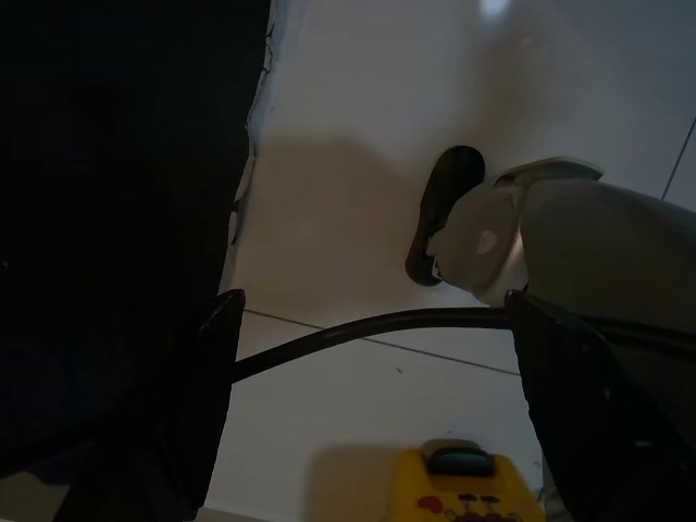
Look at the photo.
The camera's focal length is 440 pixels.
### Give me the difference in range between the point at [467, 369] and the point at [509, 243], the first being farther. Tell me briefly.
It's 42.0 cm deeper.

### Can you tell how far the point at [221, 259] is from the camera? Tell me briefly.
It's roughly 55.4 cm from the lens.

### Can you tell how much farther the camera is from the point at [437, 481] than from the point at [522, 357]? Tell me briefly.
Approximately 53.7 cm.

### How far away does the point at [487, 131] sit from the point where this was shot? Tell me briefly.
It's about 56.4 cm away.

### What's the range from the camera to the point at [452, 495]? Tell me briefly.
About 61.5 cm.

### Straight-line distance, the point at [452, 495] to the point at [437, 481]? Tell me briefly.
That's roughly 3.0 cm.

